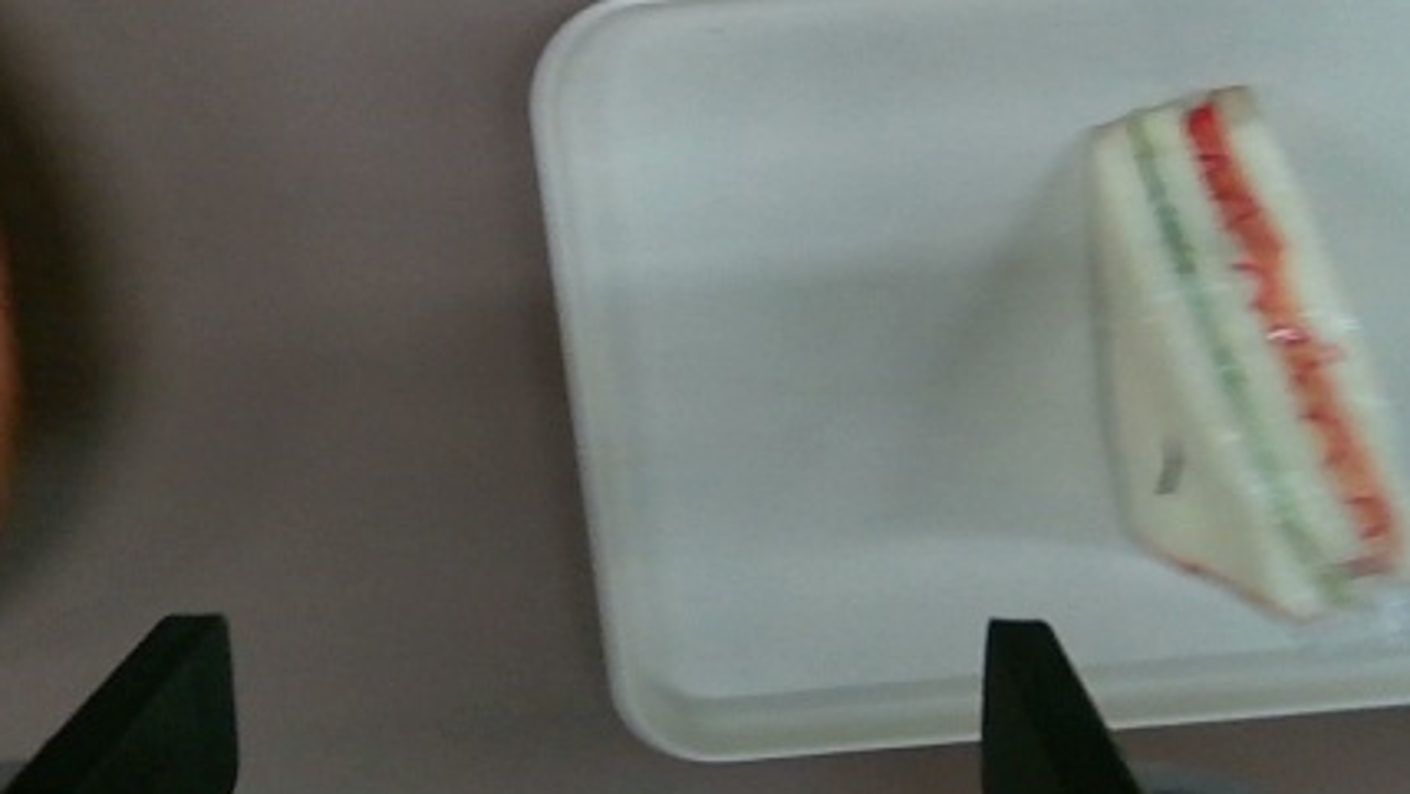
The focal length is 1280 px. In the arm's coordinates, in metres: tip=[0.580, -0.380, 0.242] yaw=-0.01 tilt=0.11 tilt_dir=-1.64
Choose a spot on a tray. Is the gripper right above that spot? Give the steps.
Tray: pixel (805, 344)
Spot straight below the gripper: (673, 189)
Offset right in the picture ≈ 0.042 m
Offset up in the picture ≈ -0.052 m
Picture right, in the arm's axes = (cos(yaw), sin(yaw)) = (cos(-0.01), sin(-0.01)) = (1.000, -0.010)
Picture up, in the arm's axes = (-sin(yaw), cos(yaw)) = (0.010, 1.000)
Move = offset right × picture right + offset up × picture up = 0.042 × (1.000, -0.010) + (-0.052) × (0.010, 1.000) = (0.041, -0.052) m
Goal = tip + move = (0.580, -0.380) + (0.041, -0.052) = (0.621, -0.432) m
Distance to move = √(0.041² + (-0.052)²) = 0.066 m
Lined up (within 0.02 m)? 0.066 ≥ 0.02, so no
